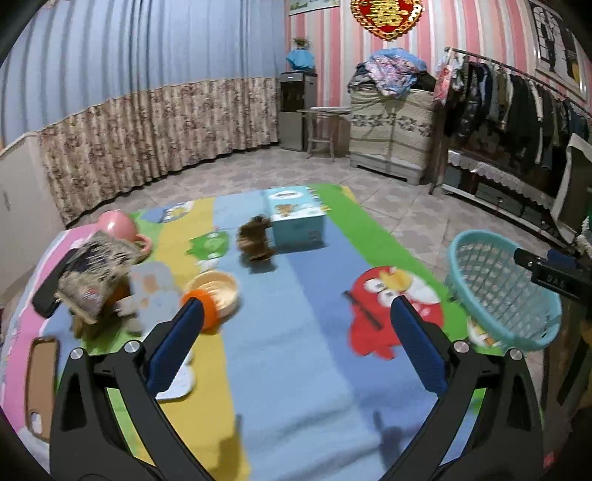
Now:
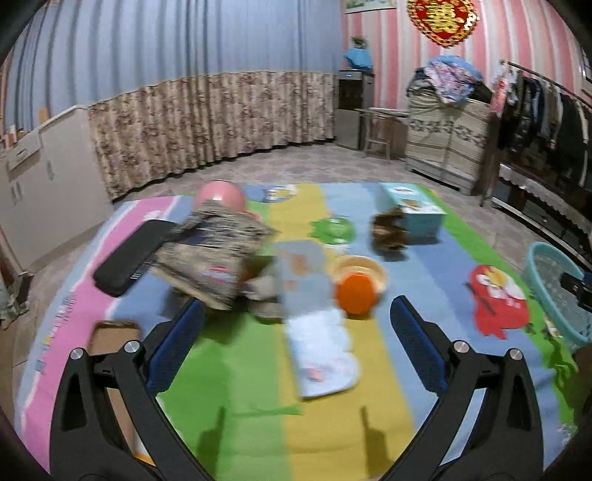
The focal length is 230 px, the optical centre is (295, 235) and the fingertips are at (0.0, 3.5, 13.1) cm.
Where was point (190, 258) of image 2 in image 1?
[77, 283]
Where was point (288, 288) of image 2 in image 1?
[142, 305]
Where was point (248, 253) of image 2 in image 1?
[114, 276]
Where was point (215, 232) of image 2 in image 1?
[95, 260]
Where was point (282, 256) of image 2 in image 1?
[136, 276]
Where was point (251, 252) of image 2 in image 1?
[116, 275]
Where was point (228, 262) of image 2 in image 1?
[99, 285]
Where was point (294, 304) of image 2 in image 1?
[146, 319]
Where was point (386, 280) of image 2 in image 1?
[238, 294]
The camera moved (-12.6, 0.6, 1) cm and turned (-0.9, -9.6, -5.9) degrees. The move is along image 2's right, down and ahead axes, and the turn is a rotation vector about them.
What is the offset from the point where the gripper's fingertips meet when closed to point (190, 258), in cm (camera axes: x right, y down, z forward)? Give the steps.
Same point in image 1: (77, 283)
Lens distortion: too large to triangulate
Estimated depth ≈ 18.9 cm
Right of the camera ≈ -9.4 cm
Down from the camera ≈ 2.1 cm
Offset = (right, down, depth) − fingertips = (-9.4, 2.1, 18.9) − (0.0, 3.5, 13.1) = (-9.4, -1.4, 5.8) cm
Would the fingertips close on that exact spot? no
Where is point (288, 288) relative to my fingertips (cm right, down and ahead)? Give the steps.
Same point in image 1: (142, 305)
Lens distortion: too large to triangulate
Estimated depth ≈ 20.7 cm
Right of the camera = (x − centre x) × depth ÷ focal length = (288 − 295) × 20.7 ÷ 230 = -0.6 cm
Down from the camera = (y − centre y) × depth ÷ focal length = (288 − 235) × 20.7 ÷ 230 = 4.8 cm
Offset = (right, down, depth) − fingertips = (-0.6, 4.8, 20.7) − (0.0, 3.5, 13.1) = (-0.6, 1.3, 7.6) cm
Would the fingertips close on that exact spot? no
